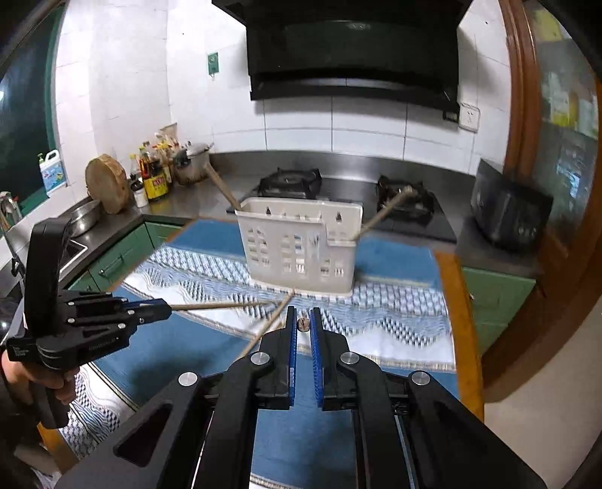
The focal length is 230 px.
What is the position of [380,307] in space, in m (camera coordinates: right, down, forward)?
(0.132, 0.085, 0.361)

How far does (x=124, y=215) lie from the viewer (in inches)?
32.74

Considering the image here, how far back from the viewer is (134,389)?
0.772 feet

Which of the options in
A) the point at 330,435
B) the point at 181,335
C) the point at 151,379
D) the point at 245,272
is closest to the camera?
the point at 330,435

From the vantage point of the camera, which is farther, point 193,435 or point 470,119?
point 470,119

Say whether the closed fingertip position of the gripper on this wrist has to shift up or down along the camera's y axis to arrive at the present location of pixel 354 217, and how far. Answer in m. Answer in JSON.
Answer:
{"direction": "up", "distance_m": 0.096}

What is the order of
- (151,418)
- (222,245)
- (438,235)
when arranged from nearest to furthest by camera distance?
1. (151,418)
2. (222,245)
3. (438,235)

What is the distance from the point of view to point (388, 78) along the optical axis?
669mm

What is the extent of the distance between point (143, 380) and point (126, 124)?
1229mm

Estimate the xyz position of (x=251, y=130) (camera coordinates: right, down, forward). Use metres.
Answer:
(-0.243, -0.629, 1.021)

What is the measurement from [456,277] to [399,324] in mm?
218

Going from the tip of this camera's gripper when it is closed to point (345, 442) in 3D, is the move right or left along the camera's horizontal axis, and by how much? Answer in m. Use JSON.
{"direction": "right", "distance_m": 0.050}

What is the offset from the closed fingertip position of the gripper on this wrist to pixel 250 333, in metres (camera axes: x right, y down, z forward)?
(-0.077, 0.081, 0.204)

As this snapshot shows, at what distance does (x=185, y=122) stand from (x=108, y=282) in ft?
3.190

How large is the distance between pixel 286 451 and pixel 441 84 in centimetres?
113.8

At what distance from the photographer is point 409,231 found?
613mm

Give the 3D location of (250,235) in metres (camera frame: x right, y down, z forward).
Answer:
(-0.080, -0.033, 0.366)

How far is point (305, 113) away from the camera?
2.967 feet

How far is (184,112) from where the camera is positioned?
3.400ft

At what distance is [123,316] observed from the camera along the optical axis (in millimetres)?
154

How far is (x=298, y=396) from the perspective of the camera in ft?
0.821

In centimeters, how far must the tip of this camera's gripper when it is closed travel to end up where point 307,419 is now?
18.3

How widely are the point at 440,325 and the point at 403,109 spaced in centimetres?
88.0

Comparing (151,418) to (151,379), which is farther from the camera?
(151,379)

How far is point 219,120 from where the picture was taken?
1.028m

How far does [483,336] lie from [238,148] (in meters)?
1.415

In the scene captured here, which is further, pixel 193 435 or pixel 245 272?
pixel 245 272
